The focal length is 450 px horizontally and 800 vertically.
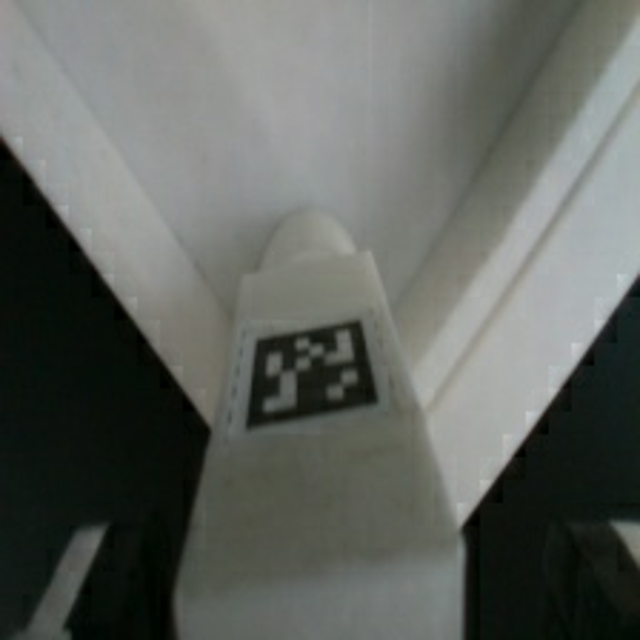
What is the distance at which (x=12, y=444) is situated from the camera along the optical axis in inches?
5.73

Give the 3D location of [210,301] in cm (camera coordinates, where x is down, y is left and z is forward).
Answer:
(-0.2, 3.4, 13.3)

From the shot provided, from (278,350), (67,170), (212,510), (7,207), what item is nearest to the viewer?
(212,510)

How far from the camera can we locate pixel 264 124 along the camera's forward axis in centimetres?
12.8

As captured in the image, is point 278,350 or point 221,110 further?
point 221,110

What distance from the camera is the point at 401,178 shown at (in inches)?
5.20

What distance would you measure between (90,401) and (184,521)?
37 mm

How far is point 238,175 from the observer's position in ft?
0.43

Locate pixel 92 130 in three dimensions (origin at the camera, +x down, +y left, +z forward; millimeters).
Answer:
(-28, 63, 123)

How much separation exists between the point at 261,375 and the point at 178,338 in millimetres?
43

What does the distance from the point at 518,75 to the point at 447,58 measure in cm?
2.1

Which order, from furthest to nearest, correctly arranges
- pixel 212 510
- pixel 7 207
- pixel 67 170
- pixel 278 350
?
pixel 7 207
pixel 67 170
pixel 278 350
pixel 212 510

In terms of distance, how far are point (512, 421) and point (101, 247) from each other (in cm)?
10.7

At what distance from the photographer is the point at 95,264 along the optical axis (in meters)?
0.11

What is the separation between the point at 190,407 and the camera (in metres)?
0.15

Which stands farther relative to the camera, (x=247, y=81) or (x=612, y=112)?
(x=247, y=81)

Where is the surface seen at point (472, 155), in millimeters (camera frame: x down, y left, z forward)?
(-26, -43, 132)

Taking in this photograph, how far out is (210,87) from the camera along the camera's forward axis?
0.12 metres

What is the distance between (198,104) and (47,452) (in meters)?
0.08

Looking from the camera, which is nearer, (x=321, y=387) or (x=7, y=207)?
(x=321, y=387)

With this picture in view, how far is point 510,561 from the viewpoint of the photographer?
0.16 metres

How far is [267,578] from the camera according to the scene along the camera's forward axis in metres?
0.05

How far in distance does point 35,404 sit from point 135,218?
0.181 ft
